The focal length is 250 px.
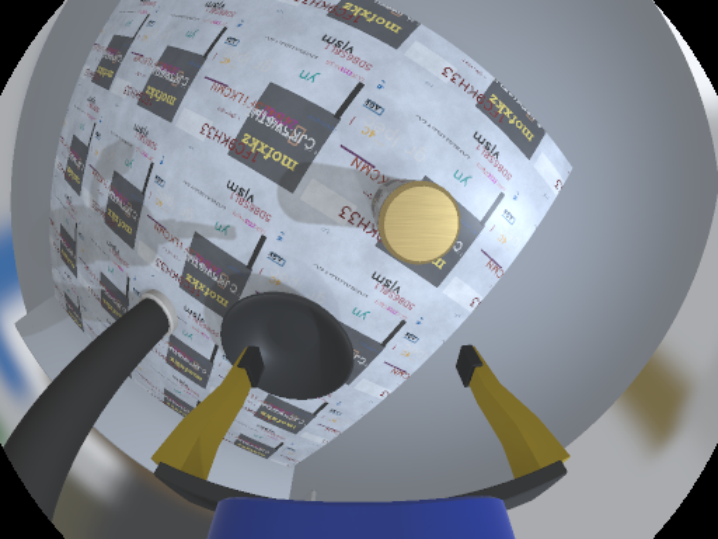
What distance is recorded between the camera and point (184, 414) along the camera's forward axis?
478 mm

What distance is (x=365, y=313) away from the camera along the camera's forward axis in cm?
34.8

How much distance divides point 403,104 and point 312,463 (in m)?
2.581

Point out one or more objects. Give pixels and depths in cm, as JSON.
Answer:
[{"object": "bowl", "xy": [289, 344], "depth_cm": 36.4}, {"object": "can", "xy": [415, 219], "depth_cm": 17.8}]

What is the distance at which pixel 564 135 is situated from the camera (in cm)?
81.9

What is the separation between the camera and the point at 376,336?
0.362 metres

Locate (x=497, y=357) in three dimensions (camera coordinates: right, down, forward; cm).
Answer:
(84.8, 53.8, 129.4)

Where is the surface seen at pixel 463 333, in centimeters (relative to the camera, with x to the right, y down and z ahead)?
(55.9, 34.1, 121.7)

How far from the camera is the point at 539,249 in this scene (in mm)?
1043

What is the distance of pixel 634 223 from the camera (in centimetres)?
95.7

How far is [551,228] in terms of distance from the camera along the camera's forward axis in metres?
1.001

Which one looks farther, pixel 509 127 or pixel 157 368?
pixel 157 368

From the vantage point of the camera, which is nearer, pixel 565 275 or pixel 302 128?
pixel 302 128

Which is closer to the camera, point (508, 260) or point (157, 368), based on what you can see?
point (508, 260)

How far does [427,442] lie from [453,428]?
0.857 ft

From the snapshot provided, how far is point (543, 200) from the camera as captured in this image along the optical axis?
0.284 meters

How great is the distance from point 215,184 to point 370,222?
0.215 m

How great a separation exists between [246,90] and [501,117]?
332 millimetres
